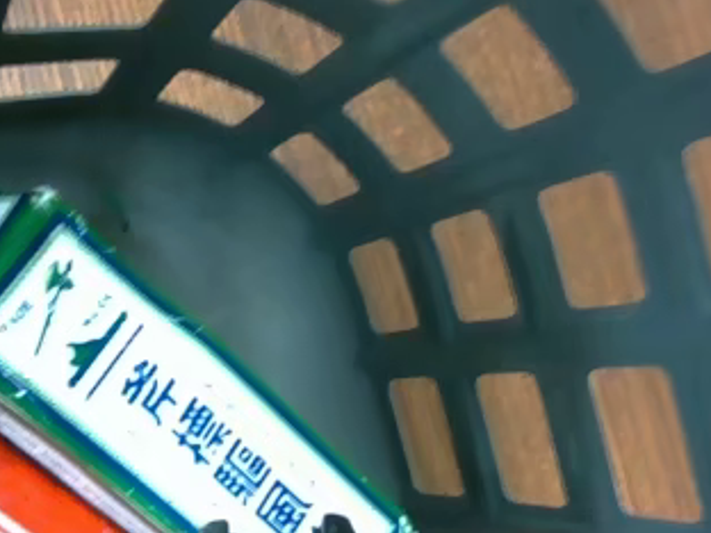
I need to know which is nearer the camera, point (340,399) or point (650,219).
Point (650,219)
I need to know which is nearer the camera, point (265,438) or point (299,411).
Point (265,438)
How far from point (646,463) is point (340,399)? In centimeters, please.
6 centimeters
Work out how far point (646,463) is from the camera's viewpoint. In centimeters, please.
12 centimeters
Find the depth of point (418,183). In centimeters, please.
13 centimeters
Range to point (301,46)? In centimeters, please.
12 centimeters
